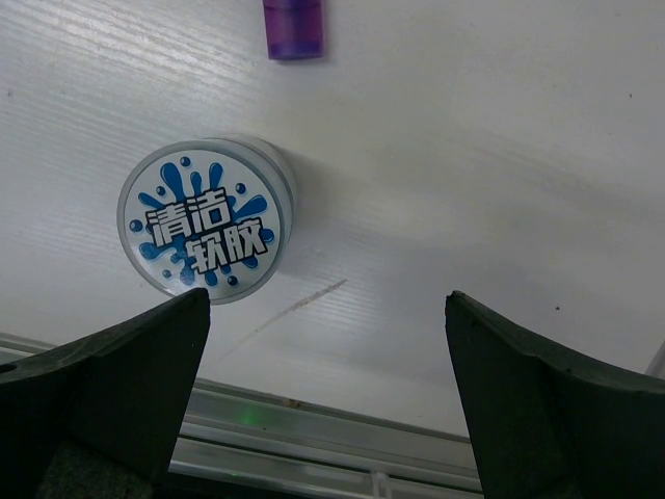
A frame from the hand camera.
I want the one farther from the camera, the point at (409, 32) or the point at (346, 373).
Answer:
The point at (346, 373).
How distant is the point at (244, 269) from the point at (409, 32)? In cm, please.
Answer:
Roughly 14.0 cm.
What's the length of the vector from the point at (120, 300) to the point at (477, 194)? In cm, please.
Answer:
Roughly 21.2 cm.
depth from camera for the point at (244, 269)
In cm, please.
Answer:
Roughly 15.8 cm.
